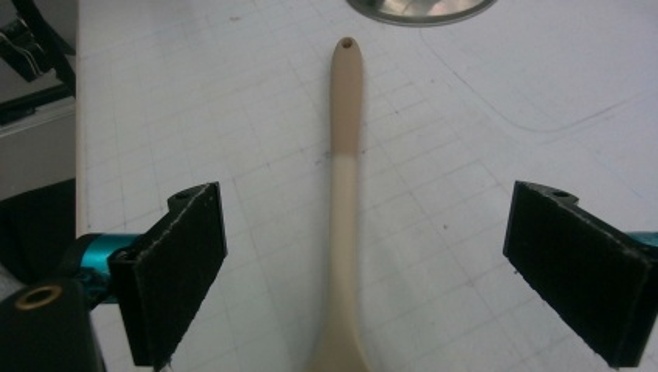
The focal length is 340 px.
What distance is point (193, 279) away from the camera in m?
0.080

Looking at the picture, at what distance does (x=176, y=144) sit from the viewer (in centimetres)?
23.7

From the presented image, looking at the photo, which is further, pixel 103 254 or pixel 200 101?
pixel 200 101

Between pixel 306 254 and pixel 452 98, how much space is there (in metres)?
0.146

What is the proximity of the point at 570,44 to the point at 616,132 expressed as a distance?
0.085 m

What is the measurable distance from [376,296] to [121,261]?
12.9cm

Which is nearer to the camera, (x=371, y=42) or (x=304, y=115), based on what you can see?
(x=304, y=115)

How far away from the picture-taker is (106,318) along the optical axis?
177 millimetres

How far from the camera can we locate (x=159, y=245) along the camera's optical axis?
0.223ft

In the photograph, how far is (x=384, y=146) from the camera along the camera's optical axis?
0.216m

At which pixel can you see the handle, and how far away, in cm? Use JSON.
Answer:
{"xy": [345, 155], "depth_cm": 21.1}

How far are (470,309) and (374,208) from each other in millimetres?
70

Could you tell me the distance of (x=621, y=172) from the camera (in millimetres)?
188

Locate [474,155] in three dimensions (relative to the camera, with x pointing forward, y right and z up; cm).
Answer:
(20.5, 8.8, 1.8)

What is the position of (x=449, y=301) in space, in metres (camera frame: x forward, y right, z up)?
(0.163, 0.058, -0.056)

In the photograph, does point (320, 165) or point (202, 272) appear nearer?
point (202, 272)

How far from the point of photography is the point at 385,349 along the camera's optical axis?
0.155 meters

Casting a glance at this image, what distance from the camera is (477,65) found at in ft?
0.805
